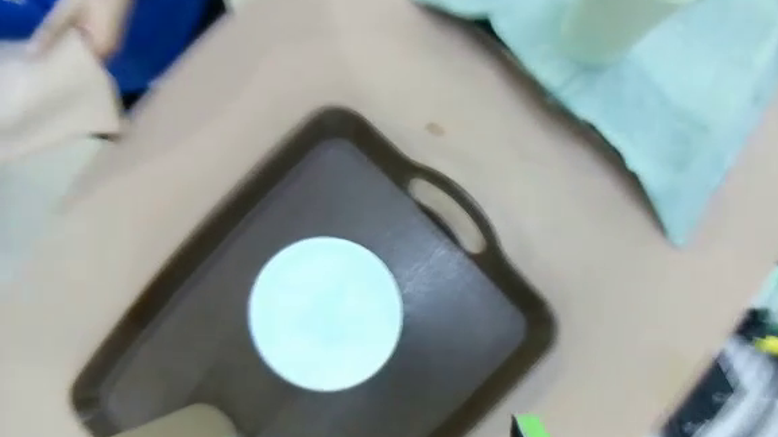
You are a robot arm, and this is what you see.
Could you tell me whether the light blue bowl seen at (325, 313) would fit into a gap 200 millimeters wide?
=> Yes.
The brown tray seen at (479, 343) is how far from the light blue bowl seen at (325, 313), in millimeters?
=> Approx. 140 millimeters.
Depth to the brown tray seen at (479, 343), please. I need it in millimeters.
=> Approx. 420 millimeters.
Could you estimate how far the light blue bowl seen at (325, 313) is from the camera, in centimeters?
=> Approx. 36 centimeters.
